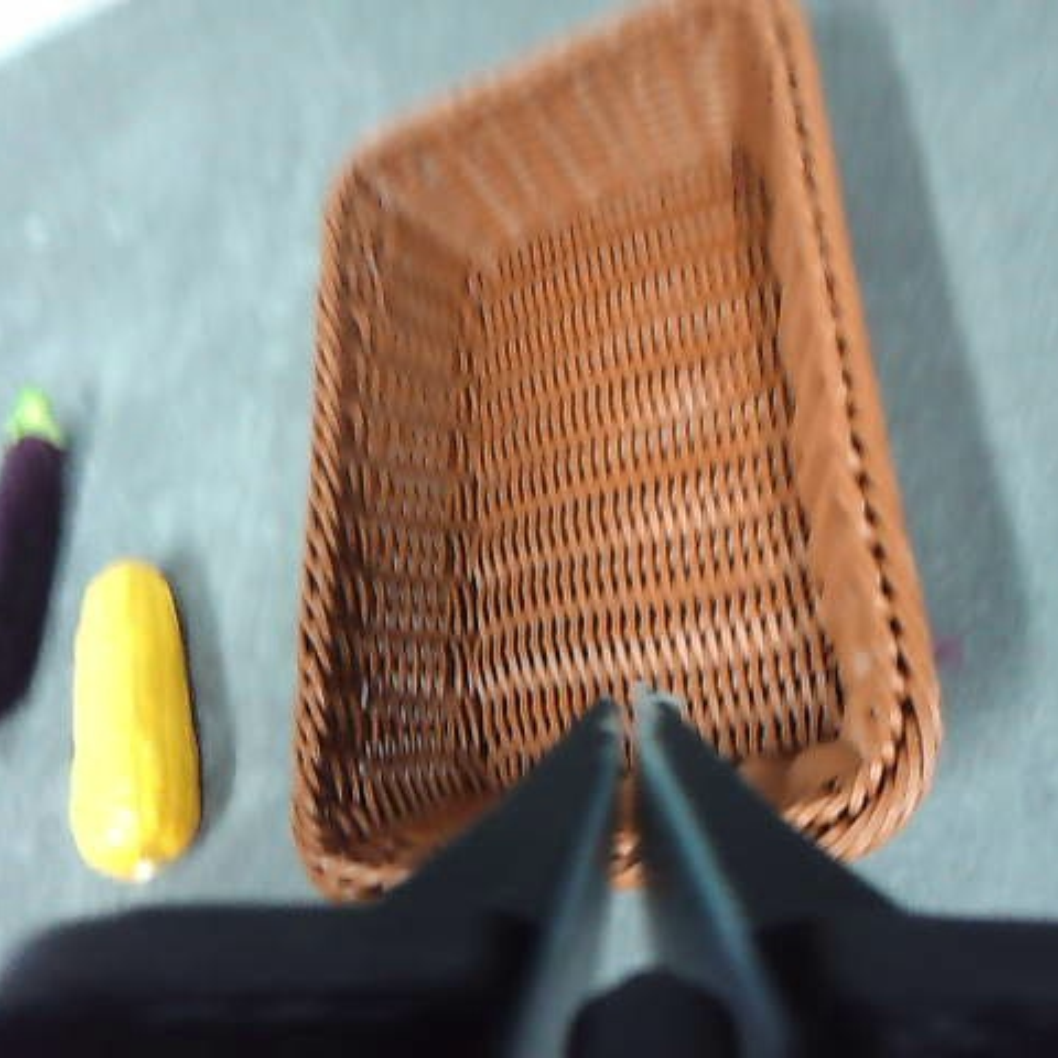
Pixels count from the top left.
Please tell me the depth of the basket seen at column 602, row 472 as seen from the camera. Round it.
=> 14 in
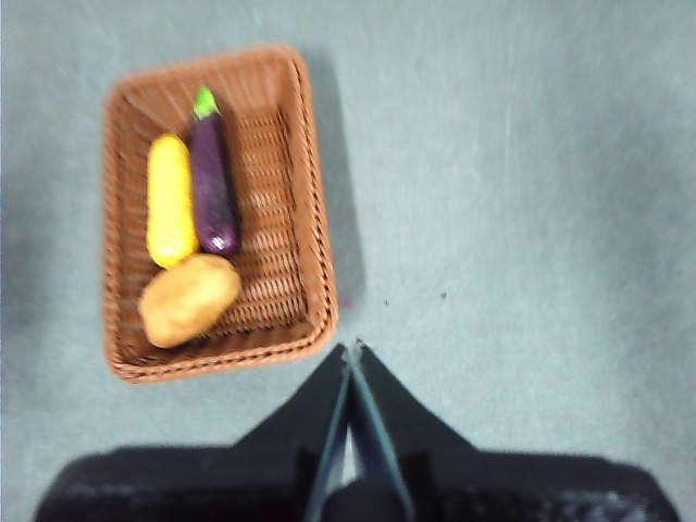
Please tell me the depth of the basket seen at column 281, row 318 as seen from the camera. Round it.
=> 18 in
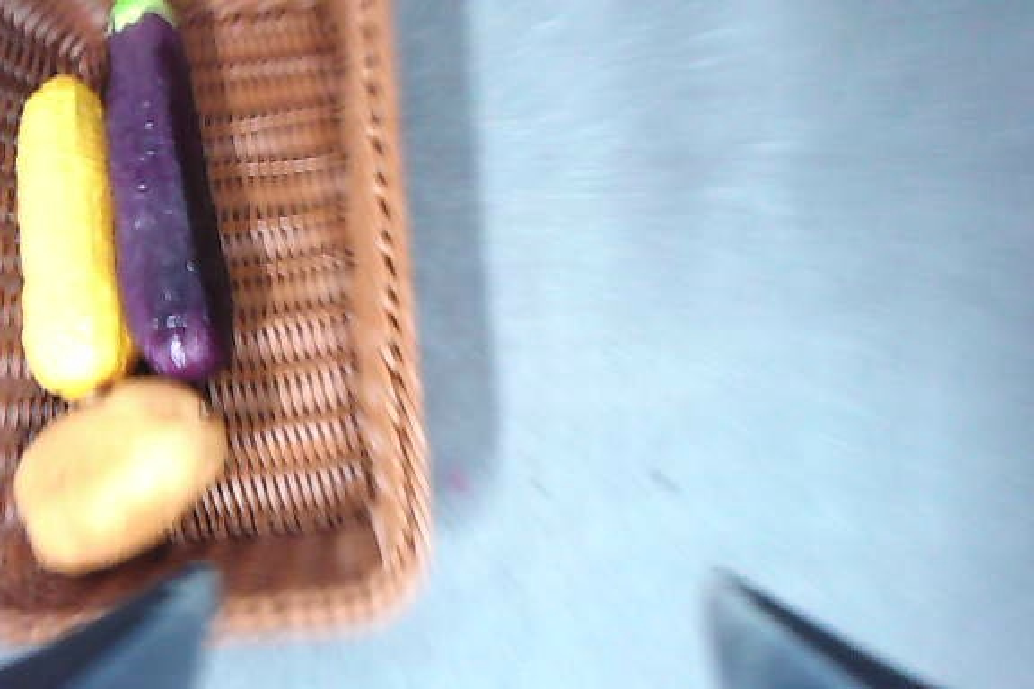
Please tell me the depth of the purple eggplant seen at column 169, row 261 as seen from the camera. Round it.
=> 13 in
